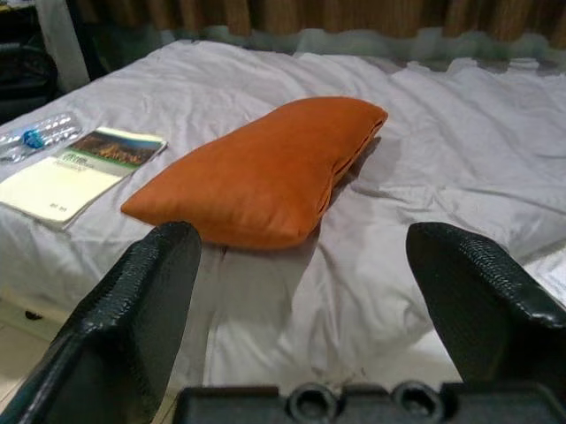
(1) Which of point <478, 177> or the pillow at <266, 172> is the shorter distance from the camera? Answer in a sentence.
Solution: The nearer to the camera, of point <478, 177> and the pillow at <266, 172>, is the pillow at <266, 172>.
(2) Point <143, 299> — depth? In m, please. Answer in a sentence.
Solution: The image puts point <143, 299> at a depth of 0.064 m.
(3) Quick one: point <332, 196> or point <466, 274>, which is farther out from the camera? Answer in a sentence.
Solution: Between point <466, 274> and point <332, 196>, the greater distance from the camera belongs to point <332, 196>.
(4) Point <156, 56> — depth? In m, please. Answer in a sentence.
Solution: In camera coordinates, point <156, 56> has a depth of 1.263 m.
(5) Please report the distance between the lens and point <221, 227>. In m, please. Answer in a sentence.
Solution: Along the camera's viewing axis, point <221, 227> is 0.385 m out.
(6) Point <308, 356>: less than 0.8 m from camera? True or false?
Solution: true
